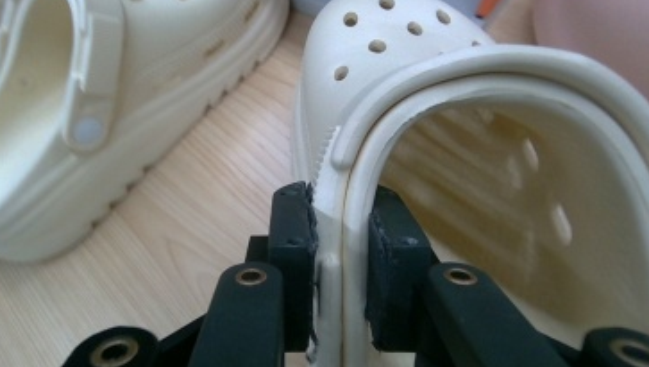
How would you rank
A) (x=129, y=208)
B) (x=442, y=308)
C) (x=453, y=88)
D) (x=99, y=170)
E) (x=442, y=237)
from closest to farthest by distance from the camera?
(x=442, y=308) < (x=453, y=88) < (x=442, y=237) < (x=99, y=170) < (x=129, y=208)

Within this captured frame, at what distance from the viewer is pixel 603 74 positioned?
85 mm

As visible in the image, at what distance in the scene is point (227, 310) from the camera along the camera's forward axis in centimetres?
6.1

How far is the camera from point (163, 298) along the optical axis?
0.687 feet

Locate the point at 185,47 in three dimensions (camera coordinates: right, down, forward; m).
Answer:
(-0.082, -0.080, 0.225)

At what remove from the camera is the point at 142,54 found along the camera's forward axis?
207 millimetres

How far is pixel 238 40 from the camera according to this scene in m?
0.251

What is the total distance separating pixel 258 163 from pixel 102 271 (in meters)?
0.113

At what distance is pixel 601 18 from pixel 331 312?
194 mm

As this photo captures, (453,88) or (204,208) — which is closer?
(453,88)

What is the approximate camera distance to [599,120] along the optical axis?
89mm

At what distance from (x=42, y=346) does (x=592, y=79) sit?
27.5cm

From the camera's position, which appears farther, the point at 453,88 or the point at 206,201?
the point at 206,201

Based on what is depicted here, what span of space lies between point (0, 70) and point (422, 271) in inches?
10.80

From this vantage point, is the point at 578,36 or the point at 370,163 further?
the point at 578,36

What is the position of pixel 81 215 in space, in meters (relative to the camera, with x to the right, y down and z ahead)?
(-0.145, 0.019, 0.222)

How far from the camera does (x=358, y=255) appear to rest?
86 mm

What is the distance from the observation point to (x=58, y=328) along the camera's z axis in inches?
8.33

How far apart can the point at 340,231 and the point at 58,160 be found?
184 mm

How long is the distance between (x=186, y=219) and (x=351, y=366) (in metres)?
0.170

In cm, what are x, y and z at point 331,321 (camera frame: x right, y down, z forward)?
(0.1, 3.0, 8.5)

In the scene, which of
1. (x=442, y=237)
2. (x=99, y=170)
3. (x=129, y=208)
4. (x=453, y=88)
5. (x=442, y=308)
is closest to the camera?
(x=442, y=308)

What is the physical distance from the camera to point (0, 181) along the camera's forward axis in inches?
8.86
